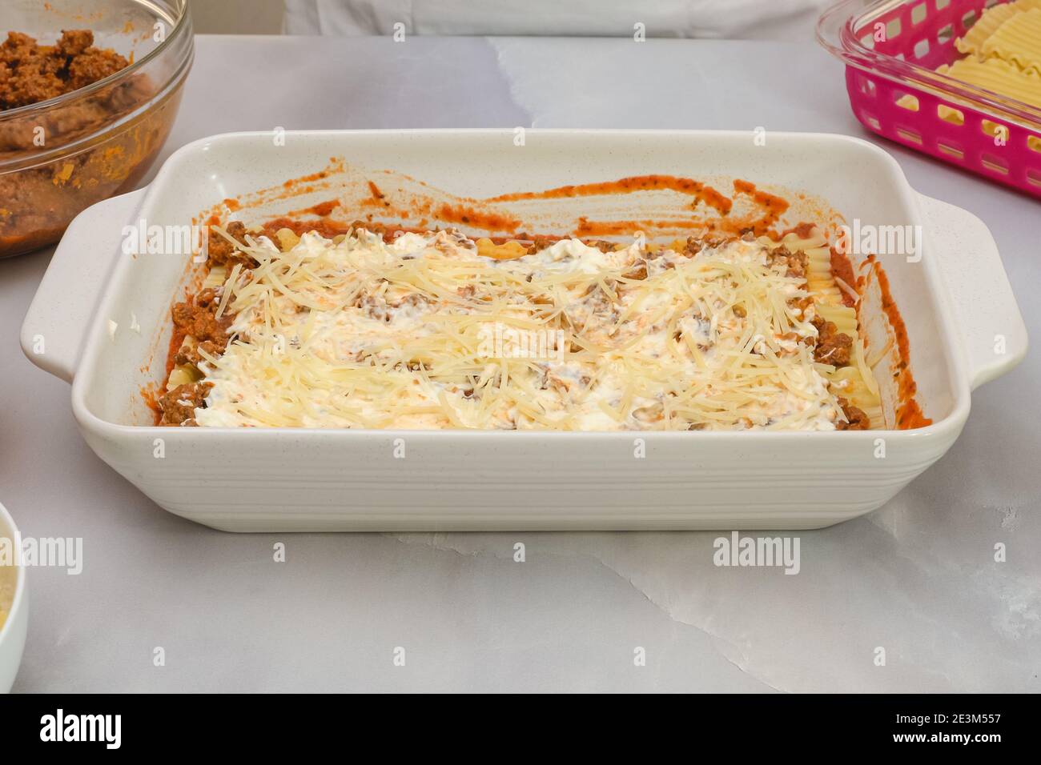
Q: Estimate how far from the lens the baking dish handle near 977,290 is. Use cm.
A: 56.1 centimeters
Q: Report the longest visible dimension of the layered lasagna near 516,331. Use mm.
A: 279 millimeters
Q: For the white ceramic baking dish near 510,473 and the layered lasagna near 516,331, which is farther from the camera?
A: The layered lasagna
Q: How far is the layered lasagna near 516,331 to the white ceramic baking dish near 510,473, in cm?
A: 10.8 centimeters
